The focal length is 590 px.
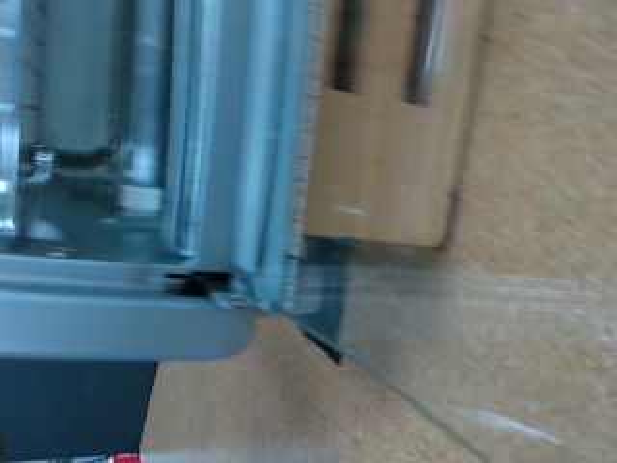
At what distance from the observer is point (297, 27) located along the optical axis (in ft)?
0.50

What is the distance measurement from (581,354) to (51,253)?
0.14 m

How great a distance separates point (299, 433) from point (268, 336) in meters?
0.07

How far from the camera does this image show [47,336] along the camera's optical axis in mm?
153

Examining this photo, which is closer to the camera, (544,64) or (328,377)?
(544,64)

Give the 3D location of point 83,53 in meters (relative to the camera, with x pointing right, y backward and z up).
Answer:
(-0.137, -0.347, 0.104)

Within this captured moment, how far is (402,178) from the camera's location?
18.7cm

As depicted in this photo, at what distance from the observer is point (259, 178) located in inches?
6.39

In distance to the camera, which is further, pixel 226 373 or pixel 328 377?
pixel 226 373

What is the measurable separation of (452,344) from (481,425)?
26 mm

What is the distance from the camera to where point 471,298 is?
0.612 feet

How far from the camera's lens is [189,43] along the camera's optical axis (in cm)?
16.8

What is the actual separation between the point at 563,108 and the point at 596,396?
73 mm

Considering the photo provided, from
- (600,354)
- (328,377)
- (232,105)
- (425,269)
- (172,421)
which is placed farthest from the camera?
(172,421)

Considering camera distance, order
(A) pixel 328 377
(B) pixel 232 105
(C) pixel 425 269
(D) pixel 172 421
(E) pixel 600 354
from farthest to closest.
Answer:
(D) pixel 172 421 → (A) pixel 328 377 → (C) pixel 425 269 → (B) pixel 232 105 → (E) pixel 600 354

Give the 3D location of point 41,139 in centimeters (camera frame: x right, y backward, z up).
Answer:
(-16.3, -34.9, 5.3)

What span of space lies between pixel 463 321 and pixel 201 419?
1.168 feet

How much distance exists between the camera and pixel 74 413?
68.7 centimetres

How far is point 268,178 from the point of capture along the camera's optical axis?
16.0 cm

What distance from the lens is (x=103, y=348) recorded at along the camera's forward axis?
0.16 m

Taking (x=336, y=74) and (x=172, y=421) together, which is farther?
(x=172, y=421)

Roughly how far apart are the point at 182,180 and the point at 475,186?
0.09 metres

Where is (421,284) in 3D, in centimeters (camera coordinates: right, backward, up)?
(3.7, -21.1, -1.9)
